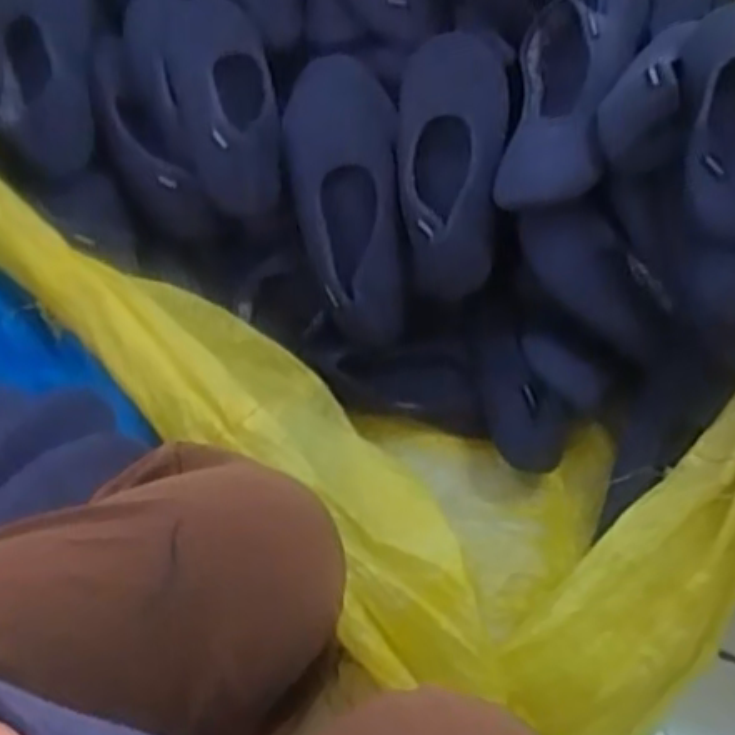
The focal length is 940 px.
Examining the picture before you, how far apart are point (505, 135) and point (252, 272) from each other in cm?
28.1

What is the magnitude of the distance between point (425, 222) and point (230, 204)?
18.3 centimetres

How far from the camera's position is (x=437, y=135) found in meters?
0.906

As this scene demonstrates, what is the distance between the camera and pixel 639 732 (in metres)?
0.760

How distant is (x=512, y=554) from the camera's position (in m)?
0.872

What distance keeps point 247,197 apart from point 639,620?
0.503m

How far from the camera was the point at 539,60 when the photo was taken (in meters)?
0.939

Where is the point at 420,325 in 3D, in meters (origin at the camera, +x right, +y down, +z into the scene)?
(0.052, -0.041, 0.919)

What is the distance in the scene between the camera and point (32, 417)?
61.1 centimetres

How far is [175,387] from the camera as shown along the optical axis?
29.90 inches

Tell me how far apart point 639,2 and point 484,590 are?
0.645 m

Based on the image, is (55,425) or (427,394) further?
(427,394)

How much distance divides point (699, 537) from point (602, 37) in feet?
1.595

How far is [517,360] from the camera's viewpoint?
36.06 inches

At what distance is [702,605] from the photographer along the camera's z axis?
0.744m

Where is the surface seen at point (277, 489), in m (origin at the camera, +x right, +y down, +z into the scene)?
(-0.040, 0.053, 0.410)

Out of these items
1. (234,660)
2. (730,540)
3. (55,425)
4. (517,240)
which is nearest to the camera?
(234,660)

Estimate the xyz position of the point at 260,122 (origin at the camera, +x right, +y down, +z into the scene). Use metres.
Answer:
(-0.107, -0.245, 0.932)

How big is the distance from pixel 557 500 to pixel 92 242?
0.506 meters

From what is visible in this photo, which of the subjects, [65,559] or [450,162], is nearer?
[65,559]

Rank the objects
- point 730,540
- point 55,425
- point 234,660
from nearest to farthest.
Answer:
point 234,660
point 55,425
point 730,540

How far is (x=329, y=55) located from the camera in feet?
3.149

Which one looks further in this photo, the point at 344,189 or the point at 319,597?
the point at 344,189
